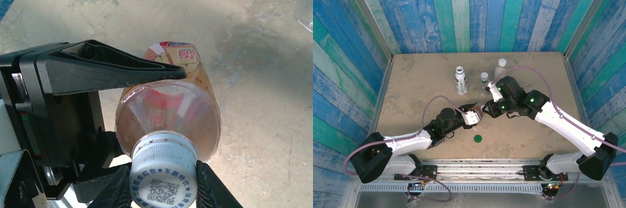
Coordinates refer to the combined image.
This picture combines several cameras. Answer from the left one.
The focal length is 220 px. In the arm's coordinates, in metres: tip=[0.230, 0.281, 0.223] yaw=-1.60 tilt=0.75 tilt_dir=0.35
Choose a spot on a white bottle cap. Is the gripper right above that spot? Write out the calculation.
White bottle cap: at (164, 183)
Spot straight below the gripper: (164, 175)
Error right in the image ≈ 0.004 m
Error up in the image ≈ -0.001 m
Image right, in the arm's axes = (cos(yaw), sin(yaw)) = (cos(-1.60), sin(-1.60)) = (-0.029, -1.000)
Image up, in the arm's axes = (-sin(yaw), cos(yaw)) = (1.000, -0.029)
Move = error right × image right + error up × image up = 0.004 × (-0.029, -1.000) + (-0.001) × (1.000, -0.029) = (-0.001, -0.004) m
Target = tip + move = (0.230, 0.281) + (-0.001, -0.004) = (0.229, 0.277) m
Distance to move = √((-0.001)² + (-0.004)²) = 0.004 m
Lined up (within 0.02 m)? 0.004 < 0.02, so yes
